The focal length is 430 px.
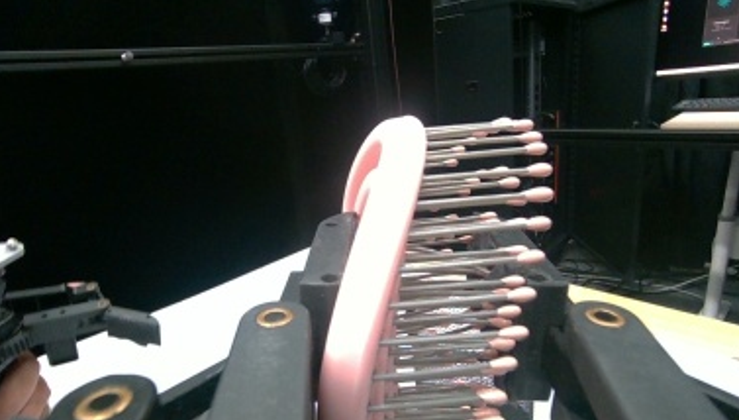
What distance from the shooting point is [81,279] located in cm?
108.6

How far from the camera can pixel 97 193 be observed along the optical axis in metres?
1.076

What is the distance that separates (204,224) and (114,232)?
239 millimetres

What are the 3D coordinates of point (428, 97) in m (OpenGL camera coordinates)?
(0.209, 0.399, -1.518)

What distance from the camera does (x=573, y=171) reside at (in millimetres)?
1938

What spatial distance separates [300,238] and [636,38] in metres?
1.310

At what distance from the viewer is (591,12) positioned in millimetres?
1636

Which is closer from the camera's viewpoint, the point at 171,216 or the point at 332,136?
the point at 171,216

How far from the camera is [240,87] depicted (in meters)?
1.283

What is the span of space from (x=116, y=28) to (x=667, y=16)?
1568 mm

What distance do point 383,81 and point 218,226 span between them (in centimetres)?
74.0

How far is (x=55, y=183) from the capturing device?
1.017 meters

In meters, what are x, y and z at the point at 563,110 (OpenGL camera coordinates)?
(0.864, 0.440, -1.884)

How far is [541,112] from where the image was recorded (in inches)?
76.26

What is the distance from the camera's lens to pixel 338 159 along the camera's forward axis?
1570 mm

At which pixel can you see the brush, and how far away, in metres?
(379, 269), 0.066 metres

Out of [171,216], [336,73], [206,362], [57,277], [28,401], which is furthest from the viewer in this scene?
[336,73]

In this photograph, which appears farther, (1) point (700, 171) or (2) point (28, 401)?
(1) point (700, 171)
